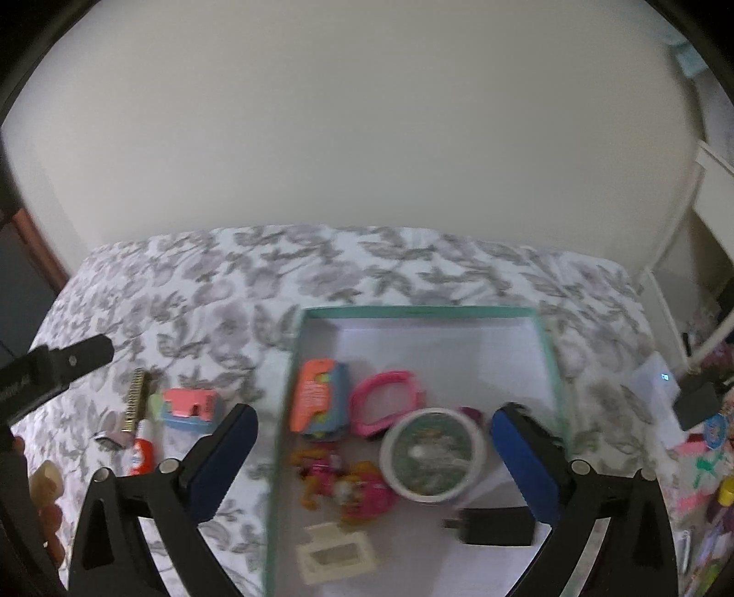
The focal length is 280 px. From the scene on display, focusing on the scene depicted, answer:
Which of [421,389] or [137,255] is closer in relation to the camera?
[421,389]

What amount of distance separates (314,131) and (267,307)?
0.239 m

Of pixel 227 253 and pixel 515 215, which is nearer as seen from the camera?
pixel 515 215

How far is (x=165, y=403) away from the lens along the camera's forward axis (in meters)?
0.223

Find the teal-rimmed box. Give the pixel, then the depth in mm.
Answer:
(417,312), 265 mm

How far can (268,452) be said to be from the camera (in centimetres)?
21.5

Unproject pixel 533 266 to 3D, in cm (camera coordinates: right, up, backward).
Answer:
(21.4, 7.6, -32.6)

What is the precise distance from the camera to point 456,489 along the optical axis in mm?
150

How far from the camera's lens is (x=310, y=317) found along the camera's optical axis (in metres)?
0.270

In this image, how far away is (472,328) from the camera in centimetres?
27.1

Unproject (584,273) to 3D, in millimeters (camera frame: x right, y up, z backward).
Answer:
(304, 72, -318)

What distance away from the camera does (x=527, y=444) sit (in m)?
0.073

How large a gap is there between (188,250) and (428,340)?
409 millimetres

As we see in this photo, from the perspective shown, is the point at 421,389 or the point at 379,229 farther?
the point at 379,229

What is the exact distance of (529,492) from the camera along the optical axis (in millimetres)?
66

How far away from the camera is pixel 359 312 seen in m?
0.268

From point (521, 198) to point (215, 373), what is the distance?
0.436 meters

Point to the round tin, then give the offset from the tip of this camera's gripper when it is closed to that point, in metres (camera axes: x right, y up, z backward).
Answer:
[430,454], offset (0.039, -0.054, -0.048)

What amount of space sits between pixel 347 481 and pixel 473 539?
0.095m
